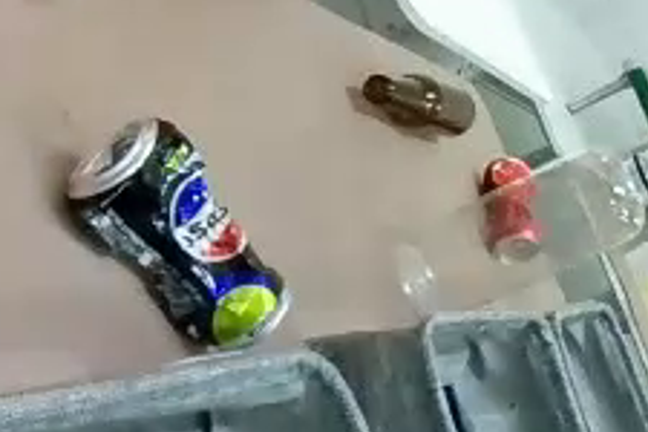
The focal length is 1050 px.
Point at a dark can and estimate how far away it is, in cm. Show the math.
Position in the image: (139, 200)
Edge pixels: (105, 150), (260, 332)
Size in pixels = √((260 − 105)² + (332 − 150)²) = 239 px
Real size ≈ 12.6 cm
Distance from the camera = focal length × real size / size in pixels = 1050 × 12.6 / 239 = 55.4 cm
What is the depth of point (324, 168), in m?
0.808
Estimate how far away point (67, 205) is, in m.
0.514
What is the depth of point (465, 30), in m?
1.495
